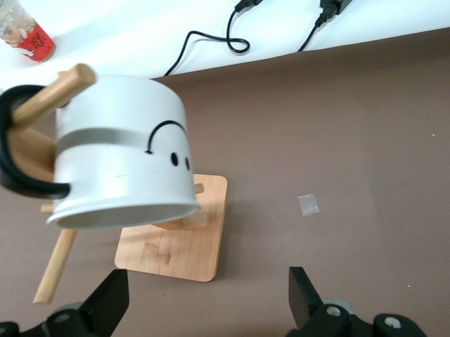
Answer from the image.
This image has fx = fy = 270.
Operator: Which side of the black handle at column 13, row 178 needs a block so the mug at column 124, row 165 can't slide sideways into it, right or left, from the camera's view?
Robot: right
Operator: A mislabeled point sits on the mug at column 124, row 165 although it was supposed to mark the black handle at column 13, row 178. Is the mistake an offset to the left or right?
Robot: right
